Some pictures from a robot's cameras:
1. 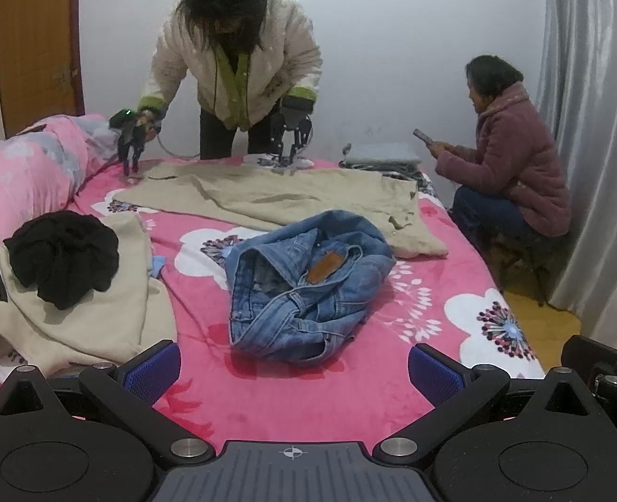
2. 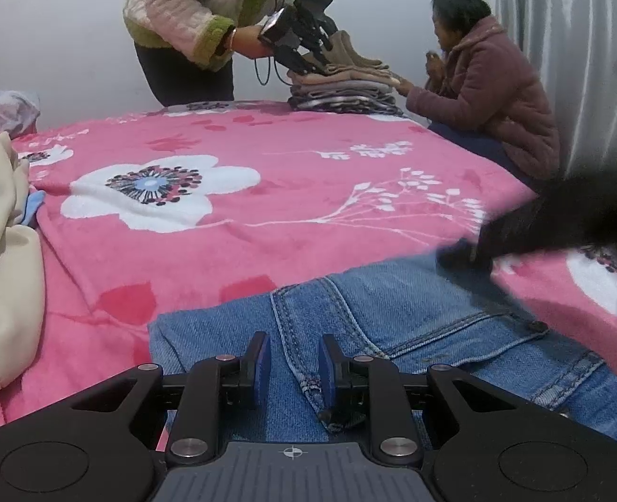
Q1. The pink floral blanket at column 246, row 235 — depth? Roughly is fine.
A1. About 31 cm

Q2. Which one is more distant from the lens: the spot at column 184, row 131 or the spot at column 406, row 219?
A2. The spot at column 184, row 131

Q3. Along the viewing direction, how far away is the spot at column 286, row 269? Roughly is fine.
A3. About 27 cm

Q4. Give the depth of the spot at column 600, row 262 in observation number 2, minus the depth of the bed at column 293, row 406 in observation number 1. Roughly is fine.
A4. -11 cm

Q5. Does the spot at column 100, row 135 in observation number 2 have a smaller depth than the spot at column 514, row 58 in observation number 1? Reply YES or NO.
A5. YES

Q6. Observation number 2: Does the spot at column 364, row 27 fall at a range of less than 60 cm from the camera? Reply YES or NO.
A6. NO

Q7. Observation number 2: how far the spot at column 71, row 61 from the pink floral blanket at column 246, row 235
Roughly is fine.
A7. About 167 cm

